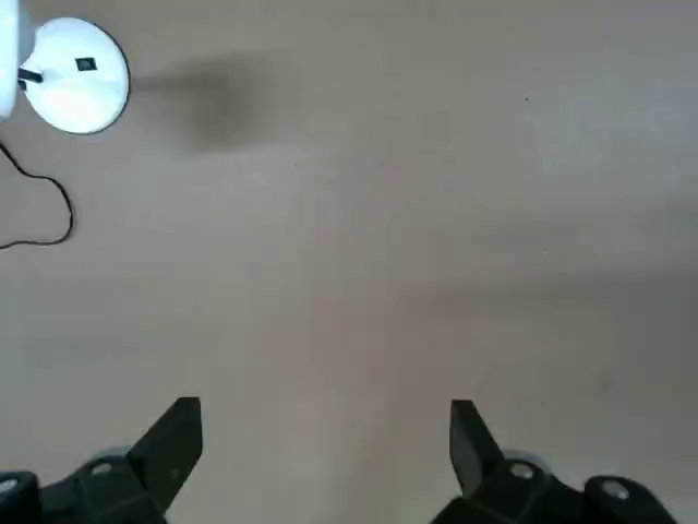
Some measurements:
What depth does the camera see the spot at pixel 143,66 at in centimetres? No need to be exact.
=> roughly 54 centimetres
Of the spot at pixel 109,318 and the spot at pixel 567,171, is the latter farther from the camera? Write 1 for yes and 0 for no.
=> 0
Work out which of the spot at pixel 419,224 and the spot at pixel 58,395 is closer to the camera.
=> the spot at pixel 419,224
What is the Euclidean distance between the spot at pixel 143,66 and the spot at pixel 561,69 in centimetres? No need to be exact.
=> roughly 53 centimetres
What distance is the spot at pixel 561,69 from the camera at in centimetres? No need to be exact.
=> roughly 51 centimetres
